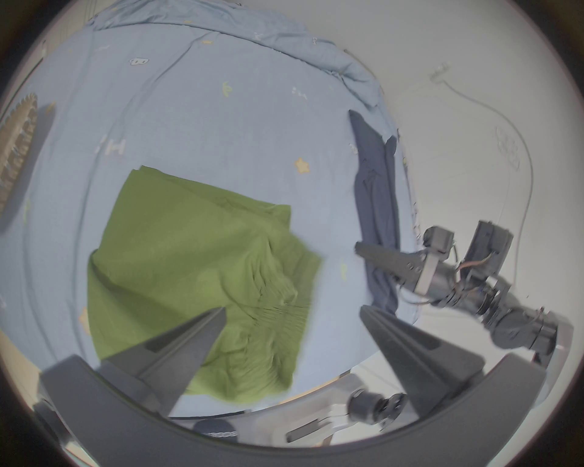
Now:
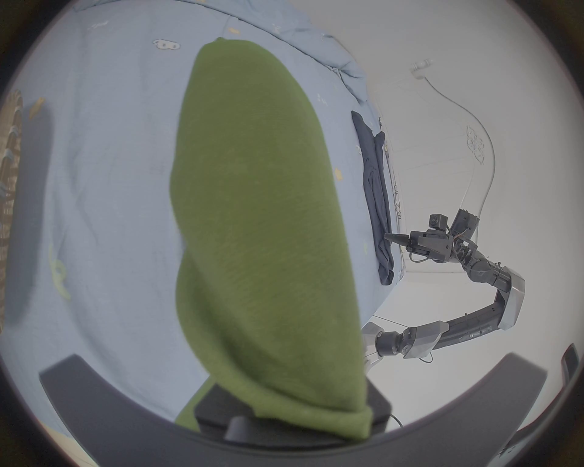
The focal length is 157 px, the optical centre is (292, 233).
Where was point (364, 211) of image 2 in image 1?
[350, 220]
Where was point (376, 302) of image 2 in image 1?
[361, 351]
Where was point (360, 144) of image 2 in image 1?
[356, 143]
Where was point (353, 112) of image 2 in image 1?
[351, 111]
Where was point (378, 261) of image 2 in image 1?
[371, 294]
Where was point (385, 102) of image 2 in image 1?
[404, 113]
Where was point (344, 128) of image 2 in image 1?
[330, 123]
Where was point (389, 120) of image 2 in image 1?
[410, 131]
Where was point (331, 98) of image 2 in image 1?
[318, 94]
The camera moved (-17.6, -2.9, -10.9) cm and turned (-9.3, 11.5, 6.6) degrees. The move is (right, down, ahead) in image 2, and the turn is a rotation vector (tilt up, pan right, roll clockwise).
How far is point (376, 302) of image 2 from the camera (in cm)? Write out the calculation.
In image 1: (361, 351)
Lens distortion: too large to triangulate
Depth by eye ≈ 51.5 cm
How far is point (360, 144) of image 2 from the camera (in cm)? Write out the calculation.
In image 1: (356, 143)
Lens distortion: too large to triangulate
Depth by eye ≈ 51.9 cm
